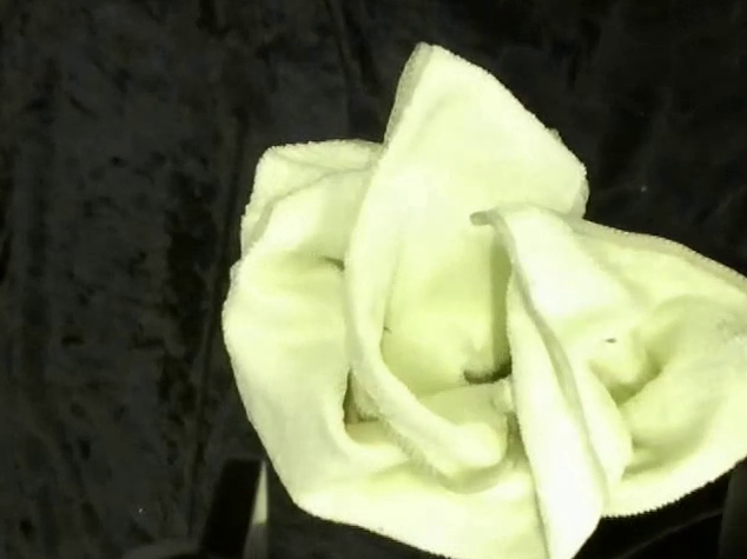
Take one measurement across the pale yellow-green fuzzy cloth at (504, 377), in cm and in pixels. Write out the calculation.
Physical size ≈ 19.3 cm
Edge pixels: (254, 180), (666, 504)
Size in the image = √((666 - 254)² + (504 - 180)²) = 524 px
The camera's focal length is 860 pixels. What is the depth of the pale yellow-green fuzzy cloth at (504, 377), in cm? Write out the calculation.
Depth = focal length × physical size / size in the image = 860 × 19.3 / 524 = 31.7 cm
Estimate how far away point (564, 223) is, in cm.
29.1
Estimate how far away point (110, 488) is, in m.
0.392
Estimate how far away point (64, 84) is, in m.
0.341
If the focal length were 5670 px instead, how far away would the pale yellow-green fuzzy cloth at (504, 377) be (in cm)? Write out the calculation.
Depth = focal length × physical size / size in the image = 5670 × 19.3 / 524 = 208.8 cm
